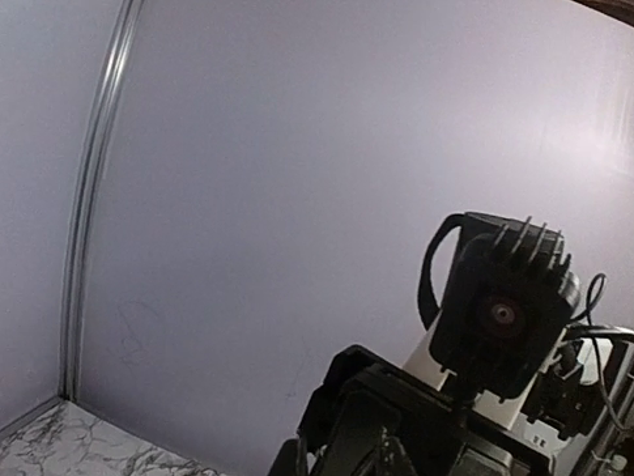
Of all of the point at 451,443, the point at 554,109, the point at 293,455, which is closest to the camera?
the point at 293,455

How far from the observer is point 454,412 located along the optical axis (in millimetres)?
153

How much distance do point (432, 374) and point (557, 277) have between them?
3.18 inches

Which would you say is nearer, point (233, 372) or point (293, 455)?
point (293, 455)

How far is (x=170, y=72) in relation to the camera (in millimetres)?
687

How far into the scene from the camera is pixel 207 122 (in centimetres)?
68.5

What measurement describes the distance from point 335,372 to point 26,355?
0.739m

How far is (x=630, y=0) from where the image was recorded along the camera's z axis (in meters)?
1.441

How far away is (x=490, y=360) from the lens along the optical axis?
0.123 m

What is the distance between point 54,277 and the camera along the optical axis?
71.0 centimetres

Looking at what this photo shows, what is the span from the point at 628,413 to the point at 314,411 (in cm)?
71.9

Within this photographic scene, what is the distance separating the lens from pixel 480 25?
0.590 m

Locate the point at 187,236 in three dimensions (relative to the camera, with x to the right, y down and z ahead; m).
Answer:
(-0.215, -0.003, 0.713)

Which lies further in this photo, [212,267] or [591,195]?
[212,267]

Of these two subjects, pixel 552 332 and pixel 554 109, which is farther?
pixel 554 109

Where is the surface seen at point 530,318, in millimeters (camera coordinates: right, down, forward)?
(57, 22, 108)

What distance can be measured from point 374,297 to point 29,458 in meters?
0.635

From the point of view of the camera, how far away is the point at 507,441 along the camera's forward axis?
146mm

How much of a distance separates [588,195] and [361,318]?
407mm

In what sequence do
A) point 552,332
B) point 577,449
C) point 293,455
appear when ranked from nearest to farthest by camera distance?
point 293,455, point 552,332, point 577,449

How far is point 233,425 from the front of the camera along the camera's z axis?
0.741 metres

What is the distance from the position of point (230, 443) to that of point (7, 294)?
0.471 meters

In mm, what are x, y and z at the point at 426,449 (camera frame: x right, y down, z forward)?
(38, 75, 140)
